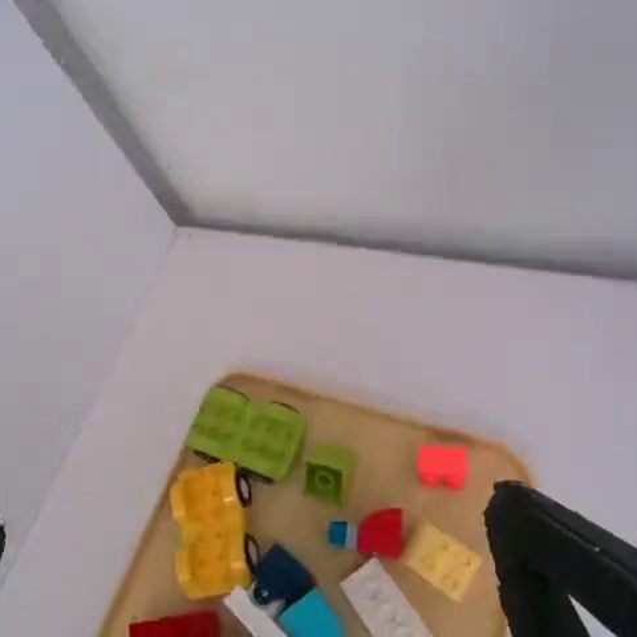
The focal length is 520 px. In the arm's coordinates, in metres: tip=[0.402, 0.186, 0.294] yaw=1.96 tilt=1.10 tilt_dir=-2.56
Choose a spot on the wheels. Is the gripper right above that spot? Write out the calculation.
Wheels: at (244, 487)
Going straight down, the gripper lands at: (410, 631)
Error right in the image ~ -0.110 m
Error up in the image ~ 0.103 m
Image right, in the arm's axes = (cos(yaw), sin(yaw)) = (cos(1.96), sin(1.96)) = (-0.379, 0.925)
Image up, in the arm's axes = (-sin(yaw), cos(yaw)) = (-0.925, -0.379)
Move = error right * image right + error up * image up = -0.110 * (-0.379, 0.925) + 0.103 * (-0.925, -0.379) = (-0.054, -0.141) m
New position = tip + move = (0.402, 0.186) + (-0.054, -0.141) = (0.348, 0.045) m
Length of the move = sqrt((-0.054)**2 + (-0.141)**2) = 0.151 m
Lined up (within 0.02 m)? 0.151 >= 0.02, so no
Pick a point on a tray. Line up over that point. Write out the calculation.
Tray: at (370, 458)
Going straight down, the gripper lands at: (410, 631)
Error right in the image ~ -0.009 m
Error up in the image ~ 0.117 m
Image right, in the arm's axes = (cos(yaw), sin(yaw)) = (cos(1.96), sin(1.96)) = (-0.379, 0.925)
Image up, in the arm's axes = (-sin(yaw), cos(yaw)) = (-0.925, -0.379)
Move = error right * image right + error up * image up = -0.009 * (-0.379, 0.925) + 0.117 * (-0.925, -0.379) = (-0.105, -0.053) m
New position = tip + move = (0.402, 0.186) + (-0.105, -0.053) = (0.297, 0.133) m
Length of the move = sqrt((-0.105)**2 + (-0.053)**2) = 0.118 m
Lined up before the move (within 0.02 m)? 0.118 >= 0.02, so no
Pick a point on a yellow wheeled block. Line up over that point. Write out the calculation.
Yellow wheeled block: at (211, 532)
Going straight down, the gripper lands at: (410, 631)
Error right in the image ~ -0.135 m
Error up in the image ~ 0.068 m
Image right, in the arm's axes = (cos(yaw), sin(yaw)) = (cos(1.96), sin(1.96)) = (-0.379, 0.925)
Image up, in the arm's axes = (-sin(yaw), cos(yaw)) = (-0.925, -0.379)
Move = error right * image right + error up * image up = -0.135 * (-0.379, 0.925) + 0.068 * (-0.925, -0.379) = (-0.012, -0.151) m
New position = tip + move = (0.402, 0.186) + (-0.012, -0.151) = (0.390, 0.035) m
Length of the move = sqrt((-0.012)**2 + (-0.151)**2) = 0.151 m
Lined up before the move (within 0.02 m)? 0.151 >= 0.02, so no
